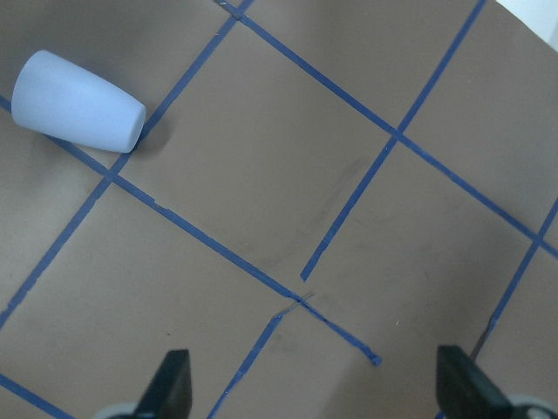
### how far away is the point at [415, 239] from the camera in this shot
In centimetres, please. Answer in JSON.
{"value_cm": 50.2}

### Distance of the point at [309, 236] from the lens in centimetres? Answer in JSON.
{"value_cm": 48.1}

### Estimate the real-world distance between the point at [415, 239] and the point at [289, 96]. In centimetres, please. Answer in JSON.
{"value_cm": 23.4}

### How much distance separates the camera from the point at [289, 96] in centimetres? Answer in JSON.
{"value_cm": 48.5}

